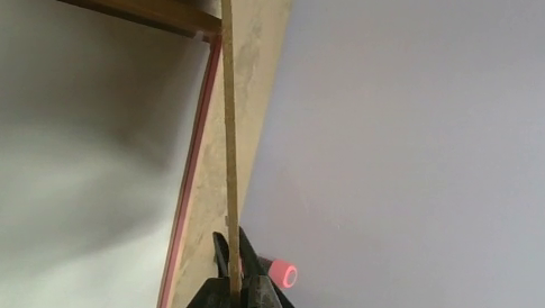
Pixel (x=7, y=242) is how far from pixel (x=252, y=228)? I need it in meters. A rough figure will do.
Around 0.59 meters.

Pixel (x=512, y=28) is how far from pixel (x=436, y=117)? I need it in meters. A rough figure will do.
Around 0.17 meters.

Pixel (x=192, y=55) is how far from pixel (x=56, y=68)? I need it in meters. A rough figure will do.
Around 0.20 meters.

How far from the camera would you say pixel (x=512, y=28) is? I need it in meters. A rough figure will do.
Around 0.75 meters.

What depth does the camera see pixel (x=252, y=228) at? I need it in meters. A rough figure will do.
Around 0.89 meters.

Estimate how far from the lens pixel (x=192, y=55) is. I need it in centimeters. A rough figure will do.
Around 51 centimeters.

